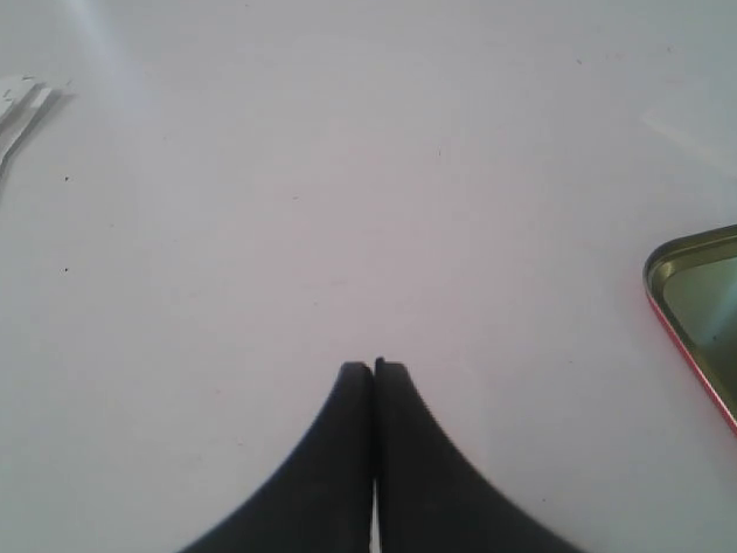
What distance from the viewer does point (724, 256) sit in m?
0.256

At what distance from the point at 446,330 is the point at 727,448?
0.356 feet

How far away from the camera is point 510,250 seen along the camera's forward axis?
276 millimetres

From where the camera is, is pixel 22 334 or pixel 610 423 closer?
pixel 610 423

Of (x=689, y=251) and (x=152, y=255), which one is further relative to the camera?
(x=152, y=255)

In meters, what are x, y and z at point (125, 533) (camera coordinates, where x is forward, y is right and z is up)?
(0.214, -0.088, -0.093)

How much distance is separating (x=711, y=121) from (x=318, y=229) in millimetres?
224

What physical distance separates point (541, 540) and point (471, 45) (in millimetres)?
396

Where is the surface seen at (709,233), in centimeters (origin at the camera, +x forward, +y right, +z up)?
(26.3, 15.4, 2.0)

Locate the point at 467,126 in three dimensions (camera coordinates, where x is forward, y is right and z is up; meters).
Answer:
(0.342, 0.060, 0.090)

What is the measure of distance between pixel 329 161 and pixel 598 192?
14.8cm

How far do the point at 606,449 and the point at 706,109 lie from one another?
21.8 centimetres

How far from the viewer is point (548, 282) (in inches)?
10.30

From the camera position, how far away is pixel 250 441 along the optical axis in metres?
0.230

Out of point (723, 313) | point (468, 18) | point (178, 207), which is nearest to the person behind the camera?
point (723, 313)

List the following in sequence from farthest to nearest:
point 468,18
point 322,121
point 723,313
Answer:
point 468,18
point 322,121
point 723,313

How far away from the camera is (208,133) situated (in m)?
0.368

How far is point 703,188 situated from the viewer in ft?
0.938

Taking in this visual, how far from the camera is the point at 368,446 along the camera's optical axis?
0.090 m

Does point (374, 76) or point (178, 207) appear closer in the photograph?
point (178, 207)

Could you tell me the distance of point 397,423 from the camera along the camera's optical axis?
91mm

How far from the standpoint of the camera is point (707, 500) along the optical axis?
7.80 inches

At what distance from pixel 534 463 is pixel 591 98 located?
231 mm
